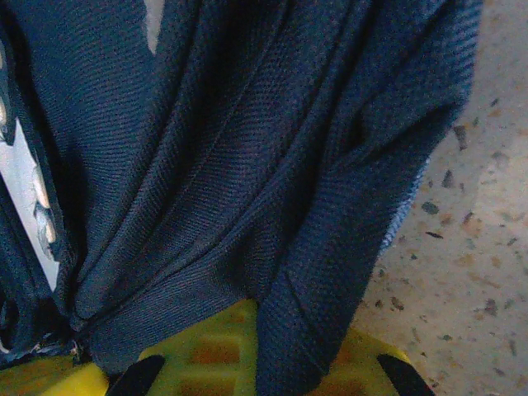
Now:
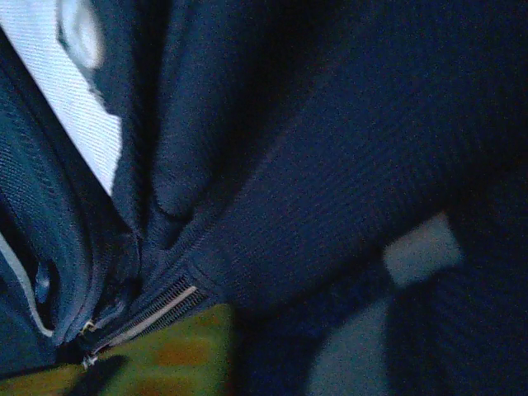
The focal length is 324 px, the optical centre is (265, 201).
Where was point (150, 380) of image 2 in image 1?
on the gripper
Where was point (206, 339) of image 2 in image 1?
on the gripper
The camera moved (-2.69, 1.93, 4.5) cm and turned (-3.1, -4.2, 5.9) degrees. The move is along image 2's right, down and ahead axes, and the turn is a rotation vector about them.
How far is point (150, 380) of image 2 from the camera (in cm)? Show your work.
In image 1: it moves with the camera, so can't triangulate
Depth ≈ 5.9 cm
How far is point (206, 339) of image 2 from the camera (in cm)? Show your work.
In image 1: it moves with the camera, so can't triangulate
Depth ≈ 7.0 cm
